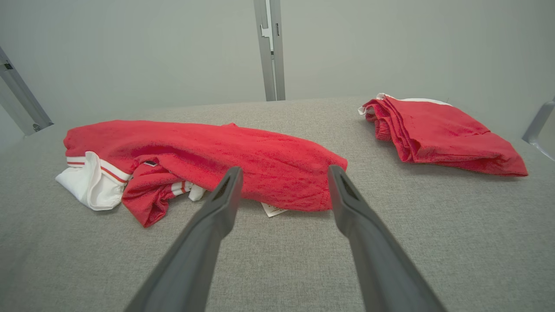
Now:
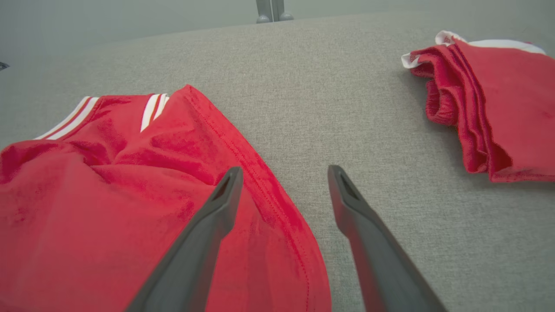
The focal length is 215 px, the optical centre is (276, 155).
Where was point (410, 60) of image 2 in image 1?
[363, 110]
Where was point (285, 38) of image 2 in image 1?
[286, 105]
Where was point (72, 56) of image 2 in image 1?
[133, 112]
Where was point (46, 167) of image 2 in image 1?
[124, 151]
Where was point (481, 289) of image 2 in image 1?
[424, 229]
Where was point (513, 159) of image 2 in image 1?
[421, 143]
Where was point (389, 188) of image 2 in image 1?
[353, 174]
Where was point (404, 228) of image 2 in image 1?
[364, 194]
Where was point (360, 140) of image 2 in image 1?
[334, 151]
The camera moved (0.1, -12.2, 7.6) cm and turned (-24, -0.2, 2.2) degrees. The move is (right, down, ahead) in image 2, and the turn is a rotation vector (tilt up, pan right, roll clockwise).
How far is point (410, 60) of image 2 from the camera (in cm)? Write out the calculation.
Match in image 1: (363, 110)
Lens distortion: small
With the camera's turn undone = (363, 110) rotated by (24, 0.2, -2.2) degrees = (378, -5)
Disparity in y = -5 − 60 = -65 px
Pixels from centre = -5 − 155 = -160 px
Depth = (focal length × move down − pixels from centre × move ahead) ÷ disparity = (215 × (-12.2) − (-160) × 7.6) ÷ (-65) = (-2623 − (-1216)) ÷ (-65) = -1407 ÷ (-65) = 21.6 cm
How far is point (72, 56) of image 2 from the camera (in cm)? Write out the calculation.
Match in image 1: (133, 112)
Lens distortion: too large to triangulate
Depth ≈ 36.4 cm
